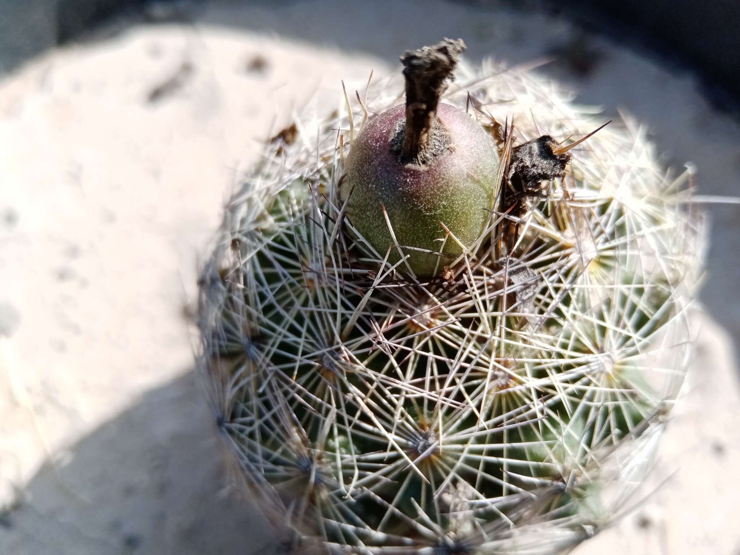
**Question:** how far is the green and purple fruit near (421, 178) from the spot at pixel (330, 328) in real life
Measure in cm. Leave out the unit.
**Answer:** 1.6

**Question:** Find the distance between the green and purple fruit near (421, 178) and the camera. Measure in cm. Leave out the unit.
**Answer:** 7.6

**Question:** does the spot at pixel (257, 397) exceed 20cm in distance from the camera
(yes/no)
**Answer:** No

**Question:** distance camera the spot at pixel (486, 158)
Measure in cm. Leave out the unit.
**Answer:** 7.8

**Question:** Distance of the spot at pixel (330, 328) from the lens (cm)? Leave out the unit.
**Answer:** 8.3

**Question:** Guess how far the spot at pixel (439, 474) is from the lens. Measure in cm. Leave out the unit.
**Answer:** 8.2

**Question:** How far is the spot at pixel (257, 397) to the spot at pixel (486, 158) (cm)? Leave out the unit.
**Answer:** 3.0

